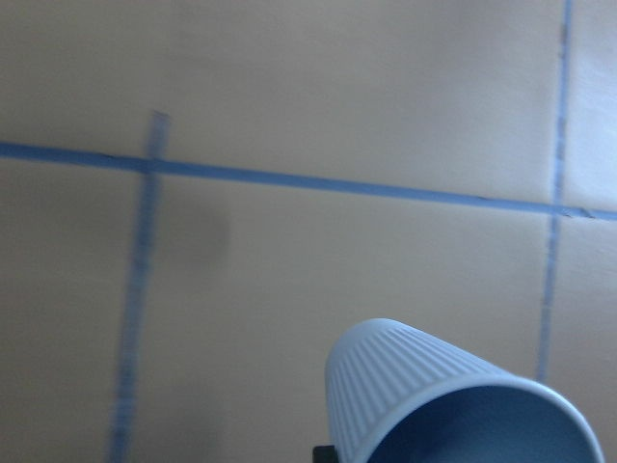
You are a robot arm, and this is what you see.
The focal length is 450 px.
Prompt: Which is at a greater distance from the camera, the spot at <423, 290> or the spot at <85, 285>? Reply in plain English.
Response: It's the spot at <423, 290>.

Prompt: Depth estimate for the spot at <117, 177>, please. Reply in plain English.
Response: Roughly 30.4 centimeters.

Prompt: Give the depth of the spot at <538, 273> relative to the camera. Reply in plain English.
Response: I'd say 45.0 centimeters.

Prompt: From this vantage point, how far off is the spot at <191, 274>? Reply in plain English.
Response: The spot at <191, 274> sits about 32.3 centimeters away.

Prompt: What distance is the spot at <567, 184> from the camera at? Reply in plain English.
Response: I'd estimate 46.5 centimeters.

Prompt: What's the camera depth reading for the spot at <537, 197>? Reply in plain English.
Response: Looks like 44.9 centimeters.

